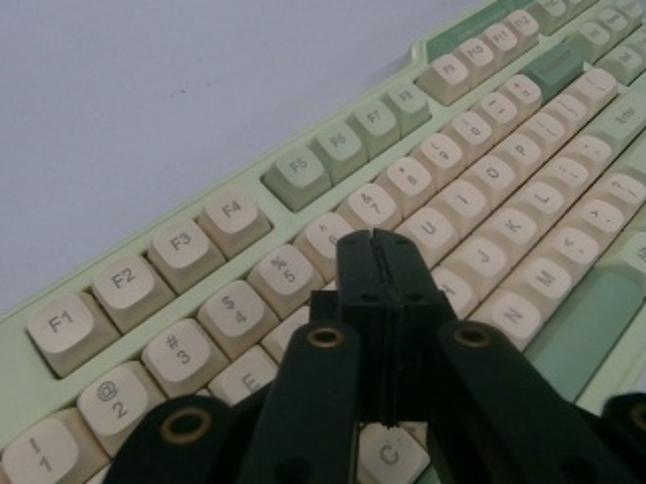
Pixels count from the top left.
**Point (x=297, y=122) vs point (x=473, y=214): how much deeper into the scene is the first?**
Around 66 mm

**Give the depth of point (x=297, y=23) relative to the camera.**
Around 269 mm

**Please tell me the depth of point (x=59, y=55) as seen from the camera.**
Around 242 mm

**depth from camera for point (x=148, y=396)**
Around 113 mm

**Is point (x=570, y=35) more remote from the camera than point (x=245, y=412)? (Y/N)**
Y

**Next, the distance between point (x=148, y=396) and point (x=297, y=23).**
Around 236 mm

